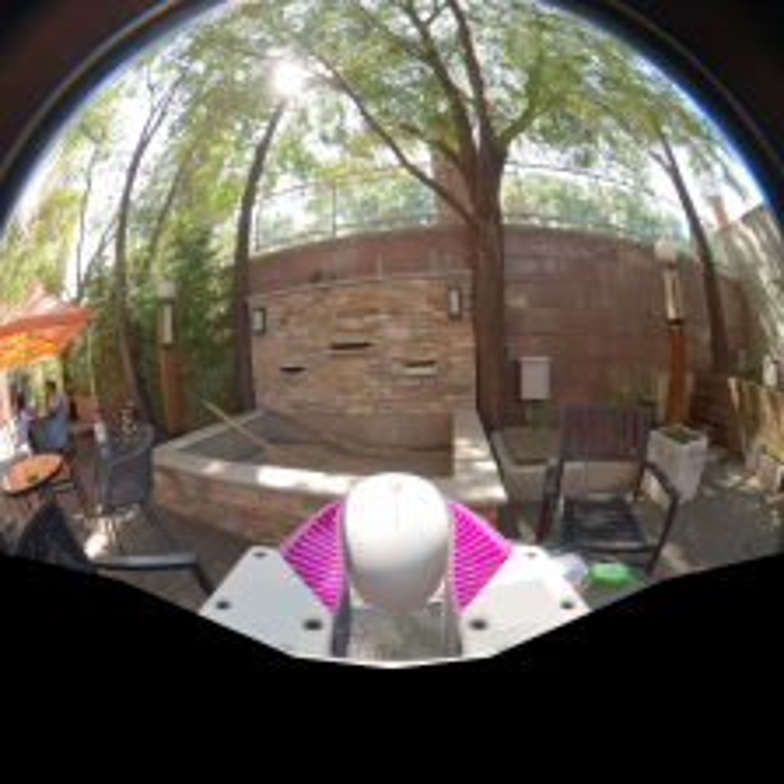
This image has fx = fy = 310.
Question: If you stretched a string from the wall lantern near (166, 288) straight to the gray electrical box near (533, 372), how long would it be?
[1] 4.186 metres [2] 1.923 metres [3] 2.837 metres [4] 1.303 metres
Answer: [1] 4.186 metres

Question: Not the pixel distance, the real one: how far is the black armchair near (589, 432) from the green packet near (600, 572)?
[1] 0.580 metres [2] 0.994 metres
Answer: [2] 0.994 metres

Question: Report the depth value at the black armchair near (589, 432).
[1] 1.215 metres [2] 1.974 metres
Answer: [1] 1.215 metres

